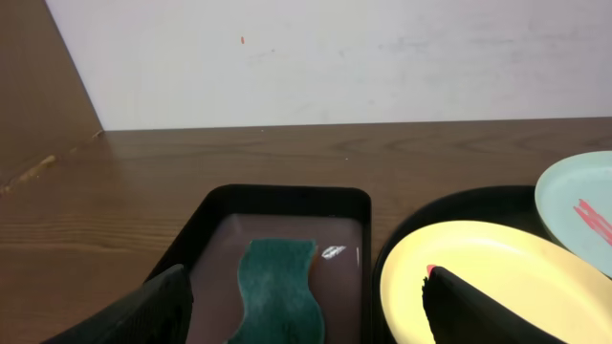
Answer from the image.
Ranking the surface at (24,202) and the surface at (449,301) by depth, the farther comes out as the surface at (24,202).
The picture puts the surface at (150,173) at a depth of 50.1 centimeters.
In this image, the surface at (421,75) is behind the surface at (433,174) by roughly 10.9 centimeters.
